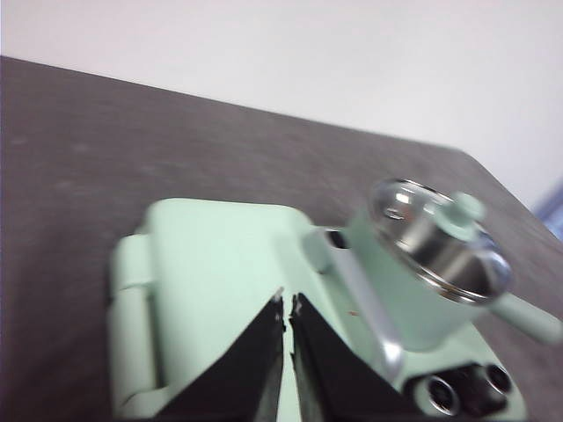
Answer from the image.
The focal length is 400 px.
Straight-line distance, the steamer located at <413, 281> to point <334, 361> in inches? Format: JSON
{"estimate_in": 10.8}
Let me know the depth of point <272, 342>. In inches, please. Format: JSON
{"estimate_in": 3.6}
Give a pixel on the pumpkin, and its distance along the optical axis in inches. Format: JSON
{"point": null, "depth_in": null}
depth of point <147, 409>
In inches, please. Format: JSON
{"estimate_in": 9.2}
